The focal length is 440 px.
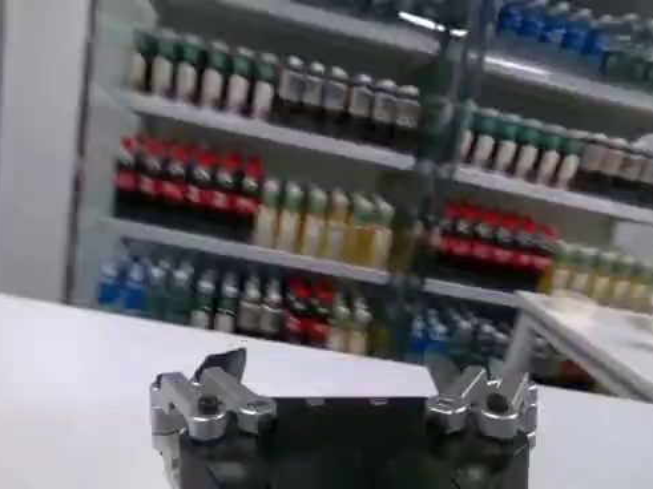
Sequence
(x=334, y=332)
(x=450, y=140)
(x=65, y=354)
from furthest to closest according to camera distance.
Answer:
(x=334, y=332), (x=450, y=140), (x=65, y=354)

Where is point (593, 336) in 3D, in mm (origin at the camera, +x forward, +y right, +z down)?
(978, 589, 204)

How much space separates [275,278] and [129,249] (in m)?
0.504

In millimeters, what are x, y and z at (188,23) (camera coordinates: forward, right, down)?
(1497, -477, -762)

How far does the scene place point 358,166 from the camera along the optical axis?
1626mm

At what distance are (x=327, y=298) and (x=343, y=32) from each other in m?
0.797

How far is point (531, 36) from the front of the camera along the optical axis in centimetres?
137.7

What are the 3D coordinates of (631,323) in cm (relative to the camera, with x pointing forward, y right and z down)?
(116.8, 80.0, 20.8)

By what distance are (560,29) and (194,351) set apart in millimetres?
1446

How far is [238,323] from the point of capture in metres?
1.366

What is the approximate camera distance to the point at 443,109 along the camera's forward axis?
1.225m

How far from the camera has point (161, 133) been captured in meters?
1.530

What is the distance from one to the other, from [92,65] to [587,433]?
1.273 meters

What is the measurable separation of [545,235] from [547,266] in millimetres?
101

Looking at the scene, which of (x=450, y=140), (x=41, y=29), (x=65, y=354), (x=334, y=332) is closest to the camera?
(x=65, y=354)

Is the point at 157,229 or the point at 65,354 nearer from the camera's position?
the point at 65,354

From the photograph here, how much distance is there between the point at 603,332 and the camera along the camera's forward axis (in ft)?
3.382

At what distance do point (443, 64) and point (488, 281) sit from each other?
0.696m

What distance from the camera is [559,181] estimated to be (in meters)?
1.440

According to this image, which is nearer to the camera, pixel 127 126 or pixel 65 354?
pixel 65 354

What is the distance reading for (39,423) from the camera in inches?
13.64

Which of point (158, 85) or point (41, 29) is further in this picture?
point (41, 29)

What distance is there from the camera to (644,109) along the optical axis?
147.2cm
